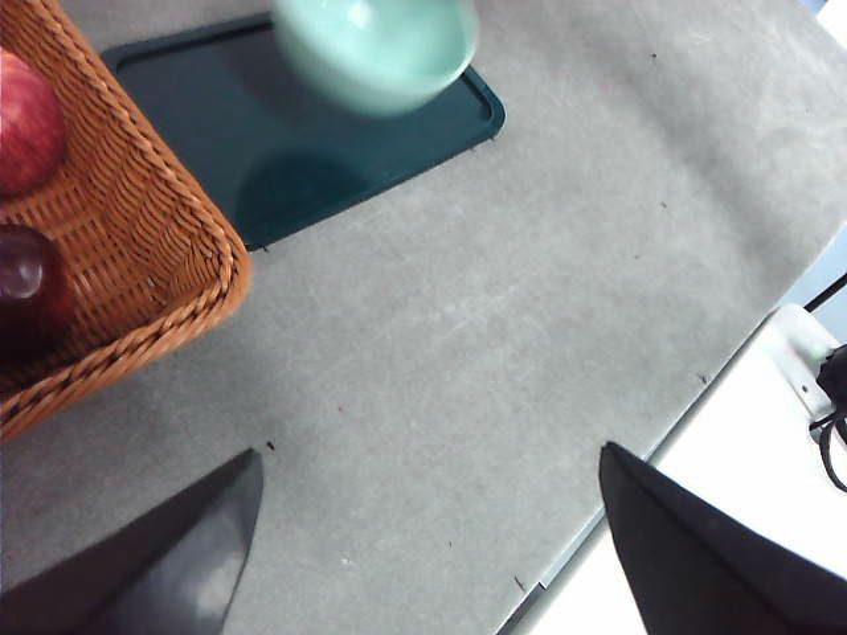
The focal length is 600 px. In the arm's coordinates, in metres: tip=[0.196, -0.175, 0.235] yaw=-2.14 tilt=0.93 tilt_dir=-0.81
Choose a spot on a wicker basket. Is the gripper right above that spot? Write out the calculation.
Wicker basket: at (160, 265)
Going straight down, the gripper lands at: (305, 590)
Gap right in the image ≈ -0.097 m
Gap up in the image ≈ 0.153 m
Image right, in the arm's axes = (cos(yaw), sin(yaw)) = (cos(-2.14), sin(-2.14)) = (-0.539, -0.842)
Image up, in the arm's axes = (-sin(yaw), cos(yaw)) = (0.842, -0.539)
Move = gap right * image right + gap up * image up = -0.097 * (-0.539, -0.842) + 0.153 * (0.842, -0.539) = (0.181, -0.001) m
Target = tip + move = (0.196, -0.175) + (0.181, -0.001) = (0.377, -0.176) m
Distance to move = sqrt(0.181^2 + (-0.001)^2) = 0.181 m
Lined up (within 0.02 m)? 0.181 >= 0.02, so no
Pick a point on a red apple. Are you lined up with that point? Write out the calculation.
Red apple: at (33, 144)
Going straight down, the gripper lands at: (305, 590)
Gap right in the image ≈ -0.157 m
Gap up in the image ≈ 0.182 m
Image right, in the arm's axes = (cos(yaw), sin(yaw)) = (cos(-2.14), sin(-2.14)) = (-0.539, -0.842)
Image up, in the arm's axes = (-sin(yaw), cos(yaw)) = (0.842, -0.539)
Move = gap right * image right + gap up * image up = -0.157 * (-0.539, -0.842) + 0.182 * (0.842, -0.539) = (0.238, 0.034) m
Target = tip + move = (0.196, -0.175) + (0.238, 0.034) = (0.434, -0.141) m
Distance to move = sqrt(0.238^2 + 0.034^2) = 0.240 m
Lined up (within 0.02 m)? 0.240 >= 0.02, so no
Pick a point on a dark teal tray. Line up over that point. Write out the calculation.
Dark teal tray: at (283, 159)
Going straight down, the gripper lands at: (305, 590)
Gap right in the image ≈ -0.044 m
Gap up in the image ≈ 0.260 m
Image right, in the arm's axes = (cos(yaw), sin(yaw)) = (cos(-2.14), sin(-2.14)) = (-0.539, -0.842)
Image up, in the arm's axes = (-sin(yaw), cos(yaw)) = (0.842, -0.539)
Move = gap right * image right + gap up * image up = -0.044 * (-0.539, -0.842) + 0.260 * (0.842, -0.539) = (0.243, -0.103) m
Target = tip + move = (0.196, -0.175) + (0.243, -0.103) = (0.439, -0.278) m
Distance to move = sqrt(0.243^2 + (-0.103)^2) = 0.264 m
Lined up before moving (within 0.02 m)? 0.264 >= 0.02, so no
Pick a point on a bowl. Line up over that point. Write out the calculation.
Bowl: at (380, 56)
Going straight down, the gripper lands at: (305, 590)
Gap right in the image ≈ 0.009 m
Gap up in the image ≈ 0.336 m
Image right, in the arm's axes = (cos(yaw), sin(yaw)) = (cos(-2.14), sin(-2.14)) = (-0.539, -0.842)
Image up, in the arm's axes = (-sin(yaw), cos(yaw)) = (0.842, -0.539)
Move = gap right * image right + gap up * image up = 0.009 * (-0.539, -0.842) + 0.336 * (0.842, -0.539) = (0.278, -0.189) m
Target = tip + move = (0.196, -0.175) + (0.278, -0.189) = (0.474, -0.364) m
Distance to move = sqrt(0.278^2 + (-0.189)^2) = 0.336 m
Lined up before moving (within 0.02 m)? 0.336 >= 0.02, so no
